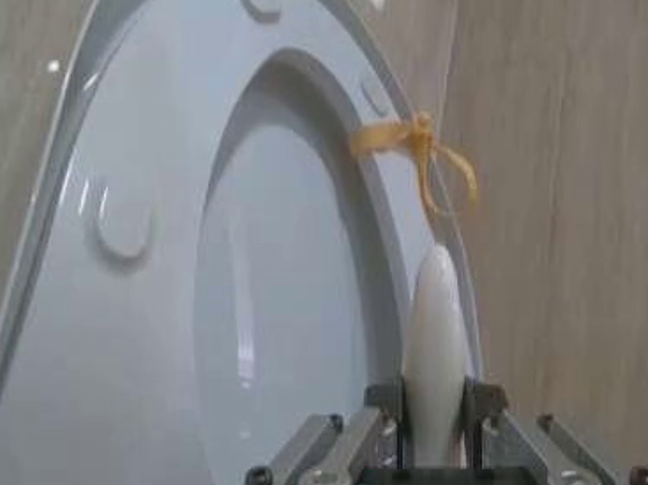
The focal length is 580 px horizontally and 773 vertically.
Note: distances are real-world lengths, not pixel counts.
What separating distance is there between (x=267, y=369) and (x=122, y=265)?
0.16m

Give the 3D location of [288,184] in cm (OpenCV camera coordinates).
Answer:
(-2.9, -3.9, 51.4)

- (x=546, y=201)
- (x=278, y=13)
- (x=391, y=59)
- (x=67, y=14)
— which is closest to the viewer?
(x=278, y=13)

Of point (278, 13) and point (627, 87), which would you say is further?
point (627, 87)

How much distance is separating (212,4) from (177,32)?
46 millimetres

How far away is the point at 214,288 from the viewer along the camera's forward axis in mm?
446

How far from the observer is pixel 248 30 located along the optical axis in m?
0.47

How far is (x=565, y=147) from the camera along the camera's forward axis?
87.8 cm

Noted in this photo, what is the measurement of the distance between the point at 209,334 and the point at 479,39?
0.85 m

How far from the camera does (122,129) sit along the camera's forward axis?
358 mm

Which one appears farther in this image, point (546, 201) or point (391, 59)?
point (391, 59)

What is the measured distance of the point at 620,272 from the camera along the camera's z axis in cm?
75.1

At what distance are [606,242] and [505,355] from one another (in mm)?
199

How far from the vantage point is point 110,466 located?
316 millimetres

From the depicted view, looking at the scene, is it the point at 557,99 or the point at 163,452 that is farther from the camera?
the point at 557,99

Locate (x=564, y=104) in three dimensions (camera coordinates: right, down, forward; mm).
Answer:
(401, -173, 904)

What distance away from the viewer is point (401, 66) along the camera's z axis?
1012 mm

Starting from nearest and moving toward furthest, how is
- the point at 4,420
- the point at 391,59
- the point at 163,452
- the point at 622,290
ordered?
the point at 4,420 → the point at 163,452 → the point at 622,290 → the point at 391,59

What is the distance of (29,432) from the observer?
0.970ft

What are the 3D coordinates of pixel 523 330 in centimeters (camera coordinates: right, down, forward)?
(30.6, 10.2, 84.5)

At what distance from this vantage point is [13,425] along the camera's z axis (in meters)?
0.29

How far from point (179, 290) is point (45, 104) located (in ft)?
1.22

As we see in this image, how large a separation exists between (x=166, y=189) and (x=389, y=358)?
0.800 feet
